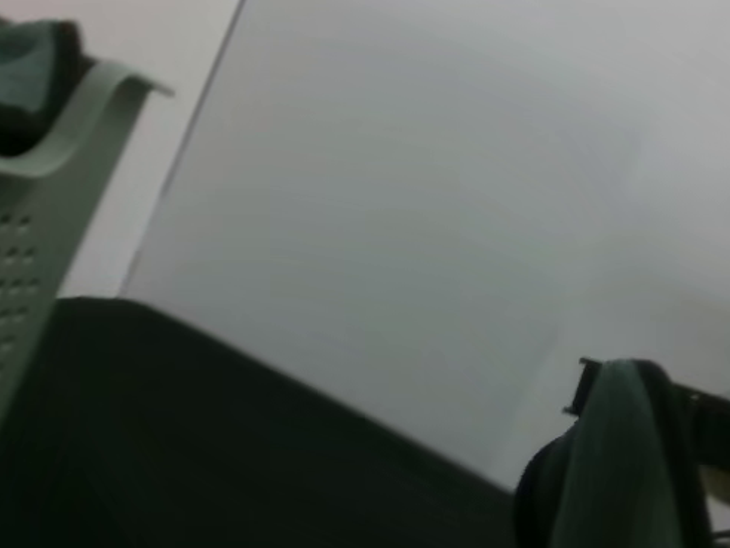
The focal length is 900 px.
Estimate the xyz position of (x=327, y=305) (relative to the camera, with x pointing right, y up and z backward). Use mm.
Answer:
(-36, -30, -864)

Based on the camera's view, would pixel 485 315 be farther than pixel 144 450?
Yes

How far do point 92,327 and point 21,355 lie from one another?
451 millimetres

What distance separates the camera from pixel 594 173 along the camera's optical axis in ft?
2.71

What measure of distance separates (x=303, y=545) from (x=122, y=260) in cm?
46.1

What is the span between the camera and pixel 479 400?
33.42 inches

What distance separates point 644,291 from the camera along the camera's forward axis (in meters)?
0.82

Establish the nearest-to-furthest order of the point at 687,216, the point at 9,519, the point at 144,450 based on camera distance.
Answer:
the point at 9,519 → the point at 144,450 → the point at 687,216

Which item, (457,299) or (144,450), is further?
(457,299)

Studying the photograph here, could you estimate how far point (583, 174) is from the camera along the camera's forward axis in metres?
0.83

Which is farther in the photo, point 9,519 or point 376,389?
point 376,389

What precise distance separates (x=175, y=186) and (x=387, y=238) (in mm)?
215

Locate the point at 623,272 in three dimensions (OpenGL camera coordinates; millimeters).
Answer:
(235, 1, -826)

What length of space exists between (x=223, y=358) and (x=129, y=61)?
0.27 m

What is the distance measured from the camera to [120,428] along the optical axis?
54.7 cm

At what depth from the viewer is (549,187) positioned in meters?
0.83

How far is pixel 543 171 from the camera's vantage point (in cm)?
83.3

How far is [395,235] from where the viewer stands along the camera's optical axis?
85.2 cm

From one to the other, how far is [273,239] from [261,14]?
0.698ft

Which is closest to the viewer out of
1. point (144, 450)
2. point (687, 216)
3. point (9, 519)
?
point (9, 519)

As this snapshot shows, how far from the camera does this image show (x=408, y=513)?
2.046 feet

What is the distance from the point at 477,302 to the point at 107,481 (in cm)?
45.4

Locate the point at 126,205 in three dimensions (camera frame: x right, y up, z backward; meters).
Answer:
(-0.221, 0.063, -0.842)
